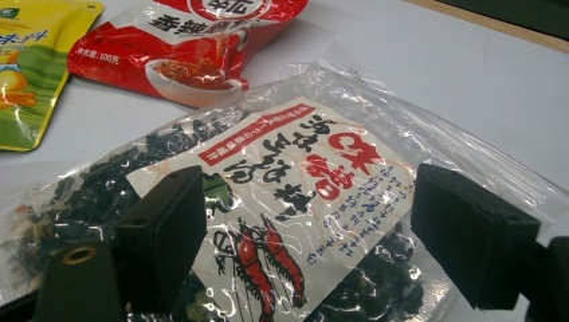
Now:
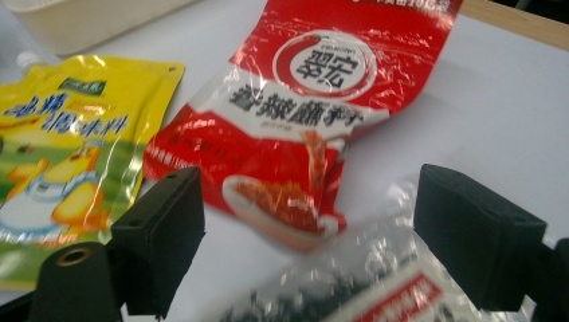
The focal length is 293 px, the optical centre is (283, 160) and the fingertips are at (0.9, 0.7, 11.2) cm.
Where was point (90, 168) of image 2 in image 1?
[10, 62]
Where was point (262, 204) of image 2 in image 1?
[179, 73]
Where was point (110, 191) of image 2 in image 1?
[35, 80]
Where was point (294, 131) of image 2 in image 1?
[206, 36]
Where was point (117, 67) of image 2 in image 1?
[31, 1]
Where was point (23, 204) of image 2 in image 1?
out of view
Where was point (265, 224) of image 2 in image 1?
[182, 93]
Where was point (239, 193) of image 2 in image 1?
[160, 71]
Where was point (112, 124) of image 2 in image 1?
[30, 36]
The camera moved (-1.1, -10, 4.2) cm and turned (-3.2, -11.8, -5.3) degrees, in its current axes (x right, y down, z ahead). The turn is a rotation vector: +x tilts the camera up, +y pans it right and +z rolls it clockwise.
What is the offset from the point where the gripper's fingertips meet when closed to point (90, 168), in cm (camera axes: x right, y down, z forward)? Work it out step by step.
In image 1: (10, 62)
Lens distortion: small
With the camera's turn undone = (10, 62) rotated by (3.2, 11.8, 5.3) degrees = (111, 40)
Shift in y = 40 - 168 = -128 px
Pixels from centre = 40 - 160 = -120 px
Depth = (focal length × move down - pixels from centre × move ahead) / shift = (293 × (-10) - (-120) × 4.2) / (-128) = (-2930 - (-504)) / (-128) = -2426 / (-128) = 19.0 cm
Right of the camera ≈ -12.7 cm
Down from the camera ≈ 0.5 cm
Offset = (right, down, depth) - fingertips = (-12.7, 0.5, 19.0) - (0.9, 0.7, 11.2) = (-13.6, -0.2, 7.8) cm
Between the fingers? no
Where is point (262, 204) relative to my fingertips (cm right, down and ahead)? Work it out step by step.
In image 1: (179, 73)
Lens distortion: small
With the camera's turn undone = (179, 73) rotated by (3.2, 11.8, 5.3) degrees = (251, 53)
Shift in y = 53 - 204 = -151 px
Pixels from centre = 53 - 160 = -107 px
Depth = (focal length × move down - pixels from centre × move ahead) / shift = (293 × (-10) - (-107) × 4.2) / (-151) = (-2930 - (-449.4)) / (-151) = -2480.6 / (-151) = 16.4 cm
Right of the camera = (x - centre x) × depth / focal length = (262 - 283) × 16.4 / 293 = -1.2 cm
Down from the camera = (y - centre y) × depth / focal length = (204 - 160) × 16.4 / 293 = 2.5 cm
Offset = (right, down, depth) - fingertips = (-1.2, 2.5, 16.4) - (0.9, 0.7, 11.2) = (-2.1, 1.8, 5.2) cm
Between the fingers? no
